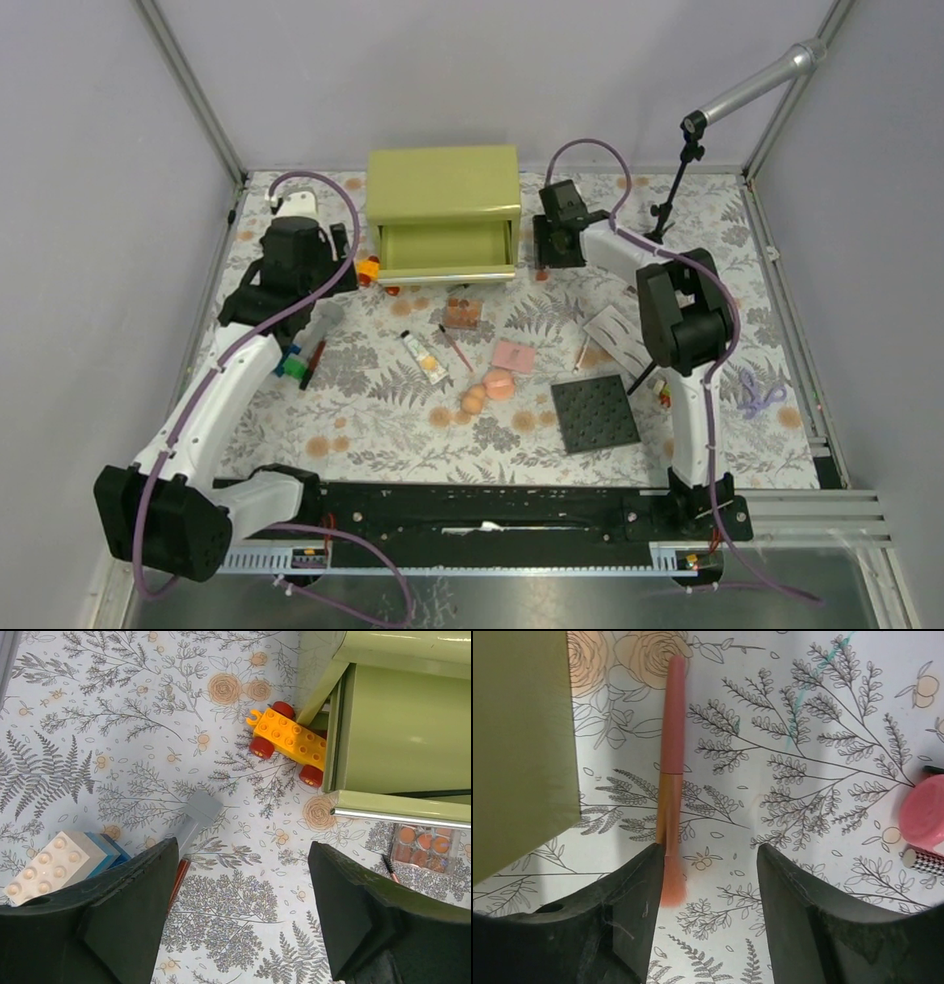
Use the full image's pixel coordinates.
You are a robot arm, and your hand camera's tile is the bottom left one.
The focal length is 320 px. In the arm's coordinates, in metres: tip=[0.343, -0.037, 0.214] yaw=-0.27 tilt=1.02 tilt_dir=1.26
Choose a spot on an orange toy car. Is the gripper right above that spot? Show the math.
Orange toy car: at (290, 741)
Where the gripper would land: (233, 854)
Offset right in the image ≈ 0.059 m
Offset up in the image ≈ 0.119 m
Image right, in the arm's axes = (cos(yaw), sin(yaw)) = (cos(-0.27), sin(-0.27)) = (0.964, -0.267)
Image up, in the arm's axes = (-sin(yaw), cos(yaw)) = (0.267, 0.964)
Move = offset right * image right + offset up * image up = 0.059 * (0.964, -0.267) + 0.119 * (0.267, 0.964) = (0.089, 0.099) m
New position = tip + move = (0.343, -0.037) + (0.089, 0.099) = (0.432, 0.062) m
Distance to move = sqrt(0.089^2 + 0.099^2) = 0.133 m
Lined up (within 0.02 m)? 0.133 >= 0.02, so no
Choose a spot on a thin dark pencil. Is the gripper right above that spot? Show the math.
Thin dark pencil: at (455, 791)
Where the gripper would land: (233, 854)
Offset right in the image ≈ 0.202 m
Offset up in the image ≈ 0.056 m
Image right, in the arm's axes = (cos(yaw), sin(yaw)) = (cos(-0.27), sin(-0.27)) = (0.964, -0.267)
Image up, in the arm's axes = (-sin(yaw), cos(yaw)) = (0.267, 0.964)
Move = offset right * image right + offset up * image up = 0.202 * (0.964, -0.267) + 0.056 * (0.267, 0.964) = (0.210, 0.000) m
New position = tip + move = (0.343, -0.037) + (0.210, 0.000) = (0.553, -0.037) m
Distance to move = sqrt(0.210^2 + 0.000^2) = 0.210 m
Lined up (within 0.02 m)? 0.210 >= 0.02, so no
